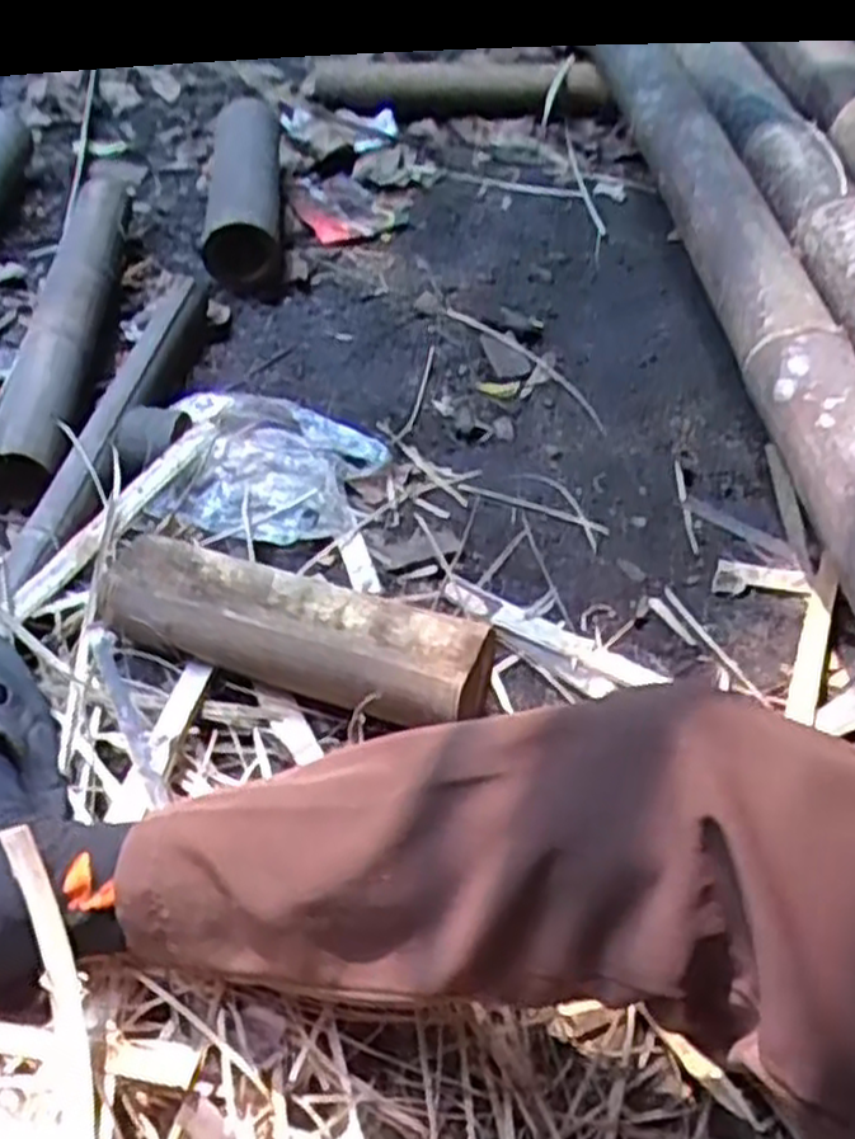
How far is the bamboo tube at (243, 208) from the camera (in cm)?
124.4
